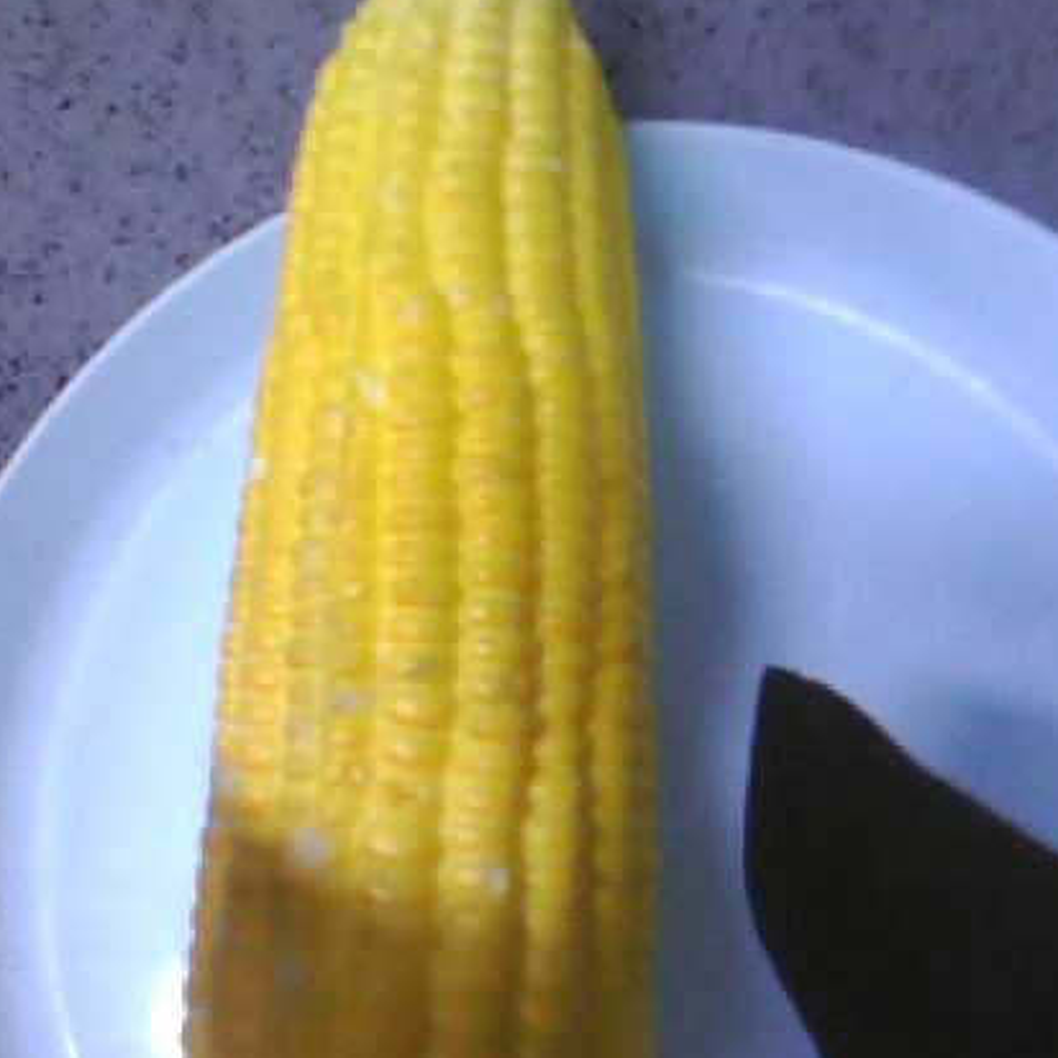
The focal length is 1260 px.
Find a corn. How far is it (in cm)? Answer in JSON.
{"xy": [434, 529], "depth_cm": 12.9}
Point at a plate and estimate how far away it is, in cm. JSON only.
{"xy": [869, 398], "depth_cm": 16.9}
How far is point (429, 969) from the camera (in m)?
0.120
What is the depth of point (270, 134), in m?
0.224
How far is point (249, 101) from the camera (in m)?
0.228
